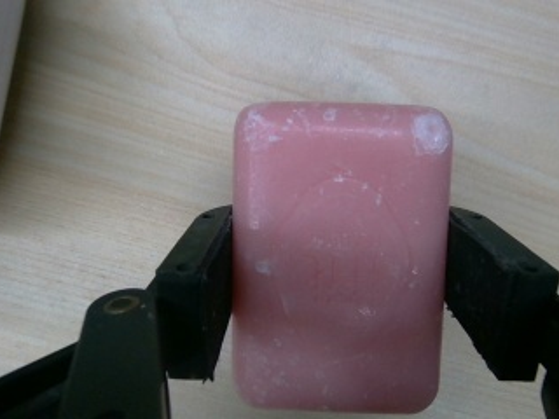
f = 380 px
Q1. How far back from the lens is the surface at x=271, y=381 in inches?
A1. Approx. 3.4 in

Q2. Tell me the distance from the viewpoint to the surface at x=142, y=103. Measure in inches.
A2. Approx. 5.6 in

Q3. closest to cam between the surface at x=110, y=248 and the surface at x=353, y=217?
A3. The surface at x=353, y=217

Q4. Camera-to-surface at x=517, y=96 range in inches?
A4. Approx. 5.2 in

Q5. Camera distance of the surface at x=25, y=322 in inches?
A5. Approx. 5.7 in

